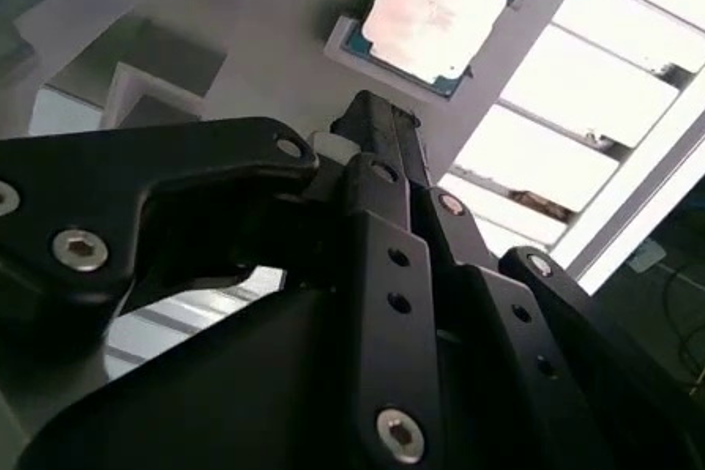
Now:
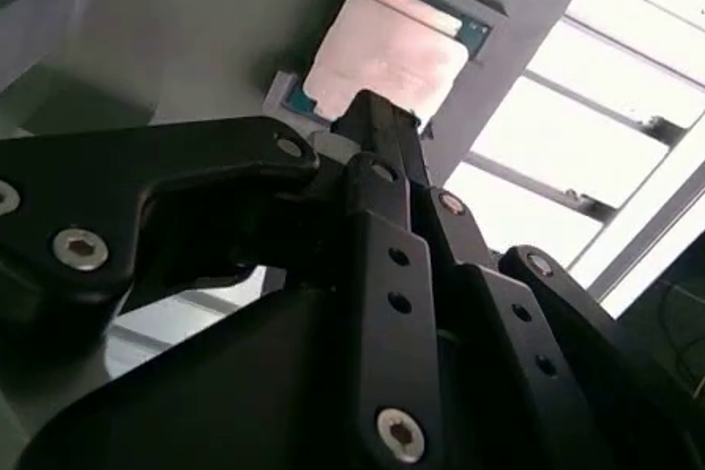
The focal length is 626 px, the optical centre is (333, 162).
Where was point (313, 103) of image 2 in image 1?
[369, 44]
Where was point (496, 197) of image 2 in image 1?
[522, 139]
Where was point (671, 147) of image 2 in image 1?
[680, 90]
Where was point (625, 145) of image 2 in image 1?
[639, 89]
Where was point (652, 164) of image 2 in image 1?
[664, 106]
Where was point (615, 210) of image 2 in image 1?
[631, 149]
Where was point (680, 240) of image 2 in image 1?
[688, 178]
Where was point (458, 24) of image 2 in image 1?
out of view
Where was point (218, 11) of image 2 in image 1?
out of view
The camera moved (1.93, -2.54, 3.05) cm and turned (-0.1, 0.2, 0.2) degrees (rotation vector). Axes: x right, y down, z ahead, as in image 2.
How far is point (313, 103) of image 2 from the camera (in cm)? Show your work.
In image 1: (369, 44)
Lens distortion: small
Corrected for the turn = (369, 44) rotated by (0.1, -0.2, -0.2) degrees = (366, 43)
Shift in y = 43 - 103 = -60 px
Pixels from centre = 43 - 162 = -119 px
Depth = (focal length * move down - pixels from centre * move ahead) / shift = (626 * (-2.54) - (-119) * 3.05) / (-60) = (-1590.04 - (-362.95)) / (-60) = -1227.09 / (-60) = 20.5 cm
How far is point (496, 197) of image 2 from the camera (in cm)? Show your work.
In image 1: (522, 139)
Lens distortion: small
Corrected for the turn = (522, 139) rotated by (0.1, -0.2, -0.2) degrees = (520, 137)
Shift in y = 137 - 197 = -60 px
Pixels from centre = 137 - 162 = -25 px
Depth = (focal length * move down - pixels from centre * move ahead) / shift = (626 * (-2.54) - (-25) * 3.05) / (-60) = (-1590.04 - (-76.25)) / (-60) = -1513.79 / (-60) = 25.2 cm
